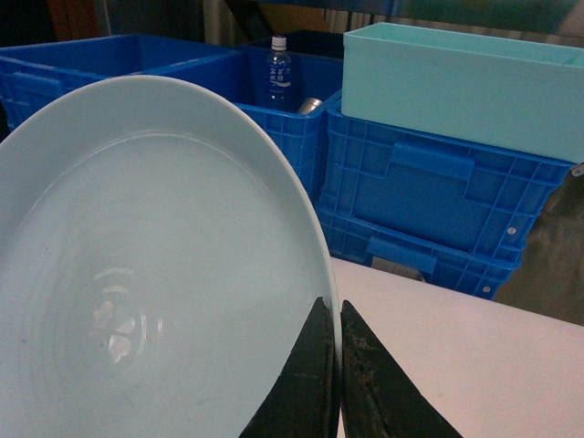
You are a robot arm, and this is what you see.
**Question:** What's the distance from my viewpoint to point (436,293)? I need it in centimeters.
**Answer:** 53.4 cm

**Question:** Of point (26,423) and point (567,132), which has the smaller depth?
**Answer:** point (26,423)

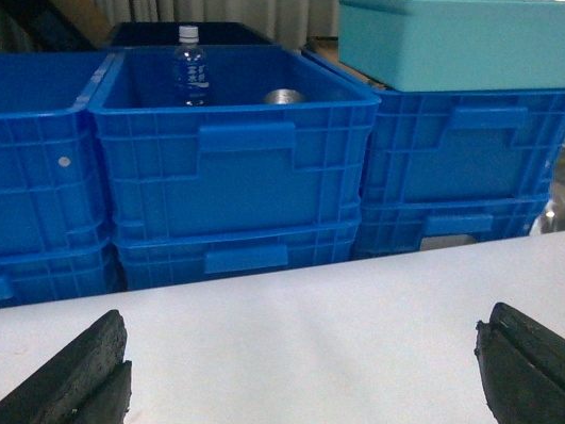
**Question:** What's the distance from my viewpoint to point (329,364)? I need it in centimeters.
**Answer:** 42.0 cm

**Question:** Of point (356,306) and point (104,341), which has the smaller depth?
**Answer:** point (104,341)

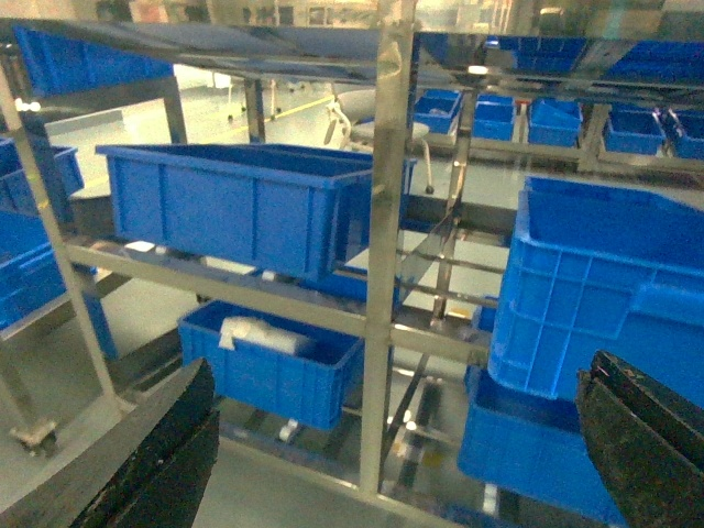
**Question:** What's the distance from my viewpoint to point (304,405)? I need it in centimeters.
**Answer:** 98.3 cm

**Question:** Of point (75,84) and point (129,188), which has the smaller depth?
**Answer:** point (129,188)

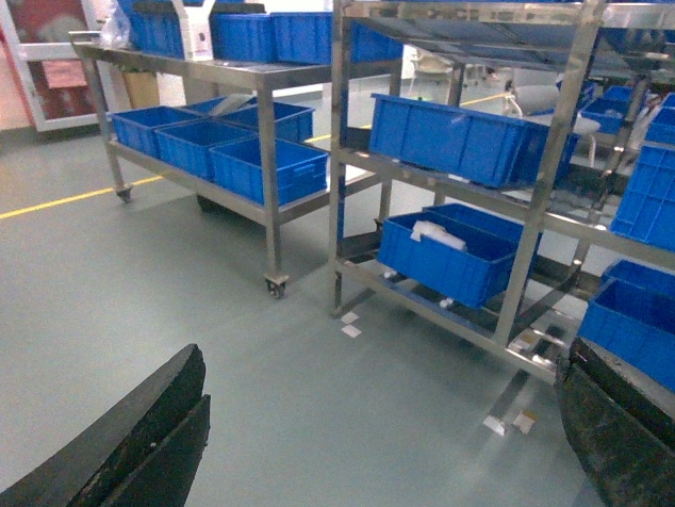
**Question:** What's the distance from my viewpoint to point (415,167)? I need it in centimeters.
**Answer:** 126.4 cm

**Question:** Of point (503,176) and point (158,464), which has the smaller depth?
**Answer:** point (158,464)

